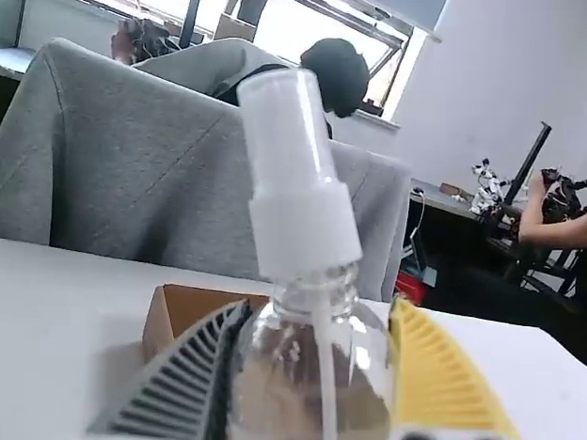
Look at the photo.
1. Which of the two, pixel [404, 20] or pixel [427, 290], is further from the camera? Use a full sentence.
Checking pixel [404, 20] against pixel [427, 290], the farther from the camera turns out to be pixel [404, 20].
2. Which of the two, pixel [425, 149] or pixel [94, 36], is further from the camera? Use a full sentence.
Checking pixel [425, 149] against pixel [94, 36], the farther from the camera turns out to be pixel [425, 149].
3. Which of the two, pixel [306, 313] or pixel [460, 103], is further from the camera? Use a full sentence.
Checking pixel [306, 313] against pixel [460, 103], the farther from the camera turns out to be pixel [460, 103].
